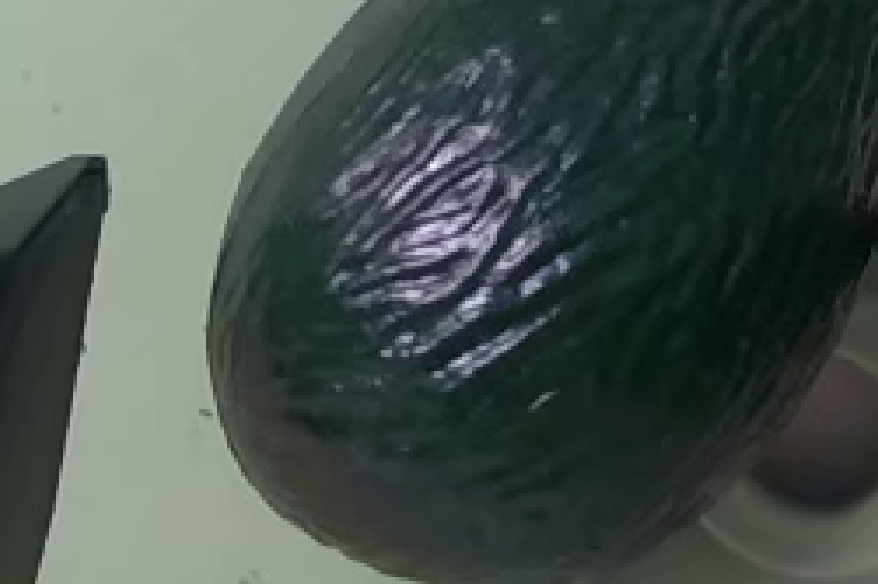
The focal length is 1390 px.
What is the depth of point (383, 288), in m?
0.114
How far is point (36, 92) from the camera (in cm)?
18.7
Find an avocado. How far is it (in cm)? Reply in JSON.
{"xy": [557, 222], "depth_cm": 11.0}
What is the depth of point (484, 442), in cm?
11.6
